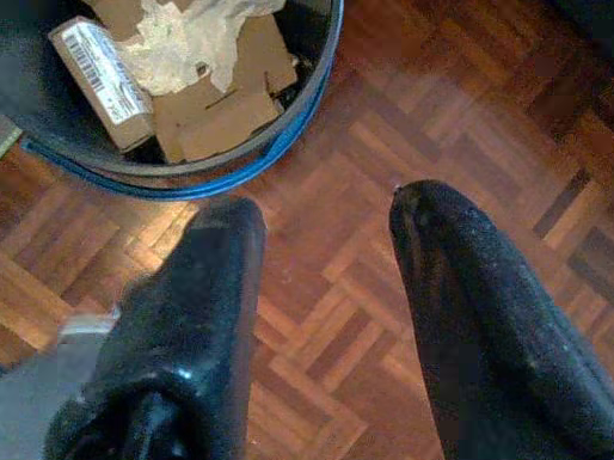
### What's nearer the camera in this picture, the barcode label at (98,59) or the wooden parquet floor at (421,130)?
the barcode label

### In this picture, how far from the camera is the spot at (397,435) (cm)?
roughly 66.1 centimetres

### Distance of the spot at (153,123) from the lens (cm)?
roughly 46.3 centimetres

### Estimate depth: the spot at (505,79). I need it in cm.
roughly 64.6 centimetres

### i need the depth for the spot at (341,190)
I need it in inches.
roughly 25.7 inches

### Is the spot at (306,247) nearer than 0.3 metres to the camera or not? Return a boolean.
false

